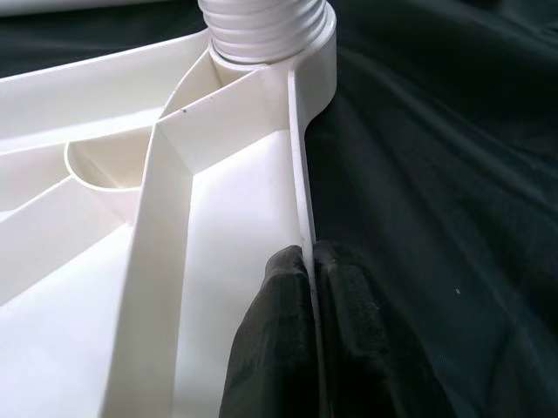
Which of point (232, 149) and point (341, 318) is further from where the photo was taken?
point (232, 149)

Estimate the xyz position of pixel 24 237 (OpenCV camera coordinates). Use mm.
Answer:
(-112, 11, 152)

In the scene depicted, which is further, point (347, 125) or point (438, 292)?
point (347, 125)

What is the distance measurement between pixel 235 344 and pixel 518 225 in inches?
4.28

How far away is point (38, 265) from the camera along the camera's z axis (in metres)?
0.162

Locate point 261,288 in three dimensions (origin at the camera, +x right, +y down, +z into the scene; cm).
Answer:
(-0.4, 1.6, 7.5)

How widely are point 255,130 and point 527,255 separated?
0.393 feet

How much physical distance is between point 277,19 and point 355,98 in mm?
64

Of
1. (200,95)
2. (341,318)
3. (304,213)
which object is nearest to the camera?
(341,318)

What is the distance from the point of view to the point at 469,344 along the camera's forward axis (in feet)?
0.352

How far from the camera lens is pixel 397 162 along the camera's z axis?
0.152 meters

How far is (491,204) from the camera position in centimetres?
13.1

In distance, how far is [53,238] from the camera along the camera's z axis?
0.513 feet

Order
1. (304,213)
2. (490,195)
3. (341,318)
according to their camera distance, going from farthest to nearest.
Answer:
(490,195) > (304,213) > (341,318)

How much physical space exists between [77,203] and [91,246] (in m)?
0.027

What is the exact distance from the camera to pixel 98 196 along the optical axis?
14.9cm

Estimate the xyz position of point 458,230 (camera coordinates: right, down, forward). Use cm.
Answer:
(6.5, 0.7, 12.9)

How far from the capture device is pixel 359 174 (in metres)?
0.156

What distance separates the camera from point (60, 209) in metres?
0.150

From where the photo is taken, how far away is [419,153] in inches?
5.98

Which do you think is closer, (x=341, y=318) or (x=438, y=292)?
(x=341, y=318)

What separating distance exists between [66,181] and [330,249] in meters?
0.123

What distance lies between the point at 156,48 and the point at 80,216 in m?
0.103
